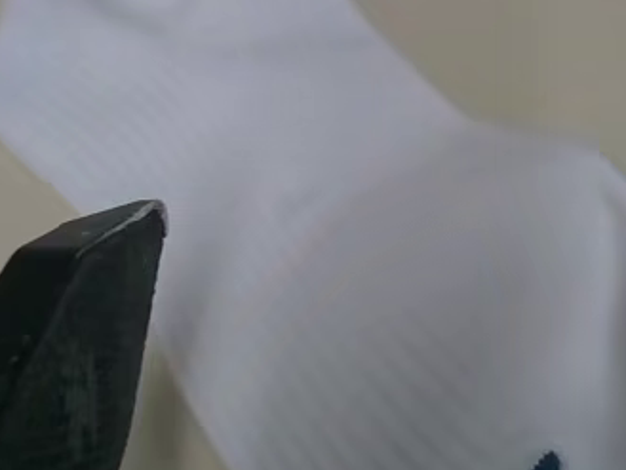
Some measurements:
1. Depth comparison between the spot at <586, 217> and the spot at <69, 80>: which is farther?
spot at <69, 80>
2. Depth comparison between the spot at <482, 349> and the spot at <263, 14>: which is farther?
spot at <263, 14>
3. How far apart are the spot at <482, 349> and the spot at <411, 107> in real space, point to point in cm? Number only.
5.6
4. Find the distance between the spot at <187, 410> and the camera. Report lengths in cm. Number only.
14.4
5. Distance of the spot at <617, 193> from the lens in cm? Number only.
14.5
6. Calculate the distance from the spot at <586, 217> to the spot at <187, 410>. Report lengths in cm. Number only.
8.4
